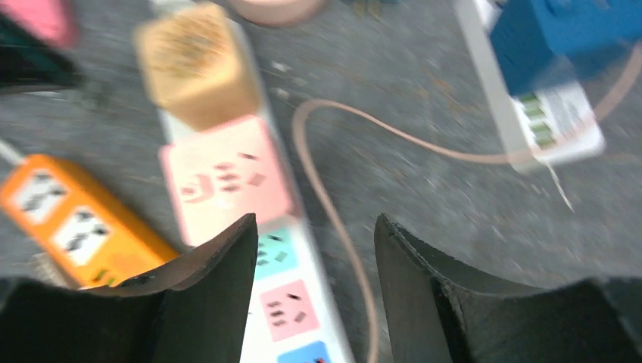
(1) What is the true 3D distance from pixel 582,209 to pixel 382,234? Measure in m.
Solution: about 0.205 m
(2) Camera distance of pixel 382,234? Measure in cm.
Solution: about 12.8 cm
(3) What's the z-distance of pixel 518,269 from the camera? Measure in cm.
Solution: about 23.9 cm
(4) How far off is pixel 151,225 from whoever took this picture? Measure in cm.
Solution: about 26.9 cm
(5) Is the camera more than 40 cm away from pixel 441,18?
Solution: no
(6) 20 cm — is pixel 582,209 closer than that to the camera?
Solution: no
